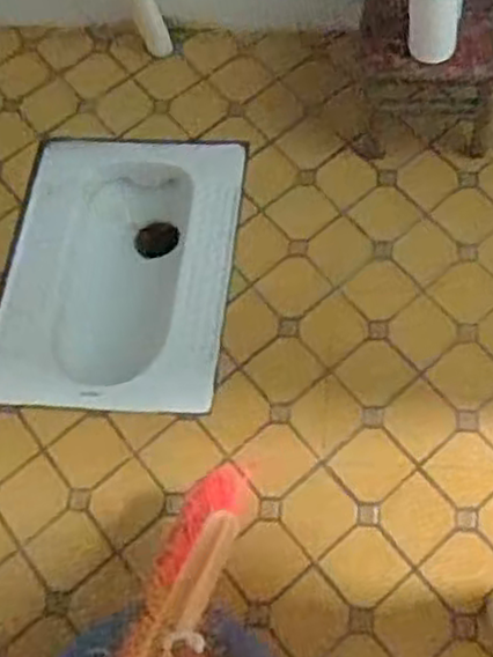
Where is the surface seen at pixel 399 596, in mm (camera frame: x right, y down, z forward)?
(232, 399, 1220)

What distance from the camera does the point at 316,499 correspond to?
4.243 feet

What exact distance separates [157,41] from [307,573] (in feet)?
3.605

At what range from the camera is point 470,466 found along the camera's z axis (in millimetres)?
1268

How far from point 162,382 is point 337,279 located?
1.148 feet

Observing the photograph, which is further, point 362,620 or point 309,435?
point 309,435

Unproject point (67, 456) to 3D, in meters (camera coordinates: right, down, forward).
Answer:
(-0.284, 0.205, 1.407)

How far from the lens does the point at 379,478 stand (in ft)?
4.231

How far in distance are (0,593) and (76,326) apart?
1.578 feet

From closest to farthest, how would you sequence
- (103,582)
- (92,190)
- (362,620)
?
(362,620), (103,582), (92,190)

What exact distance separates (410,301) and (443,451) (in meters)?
0.274

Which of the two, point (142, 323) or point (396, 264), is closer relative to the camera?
point (396, 264)

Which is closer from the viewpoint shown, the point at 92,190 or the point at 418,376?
the point at 418,376

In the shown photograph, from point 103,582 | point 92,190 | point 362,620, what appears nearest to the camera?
point 362,620

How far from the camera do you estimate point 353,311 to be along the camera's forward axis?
1.415m

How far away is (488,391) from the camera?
130.7 centimetres

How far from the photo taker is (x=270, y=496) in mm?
1307

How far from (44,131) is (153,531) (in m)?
0.815

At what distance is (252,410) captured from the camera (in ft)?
4.512

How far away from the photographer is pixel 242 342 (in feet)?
4.676

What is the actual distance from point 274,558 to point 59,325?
619mm

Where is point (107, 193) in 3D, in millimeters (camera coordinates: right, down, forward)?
(-268, -268, 1641)

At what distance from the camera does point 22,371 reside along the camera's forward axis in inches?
60.15
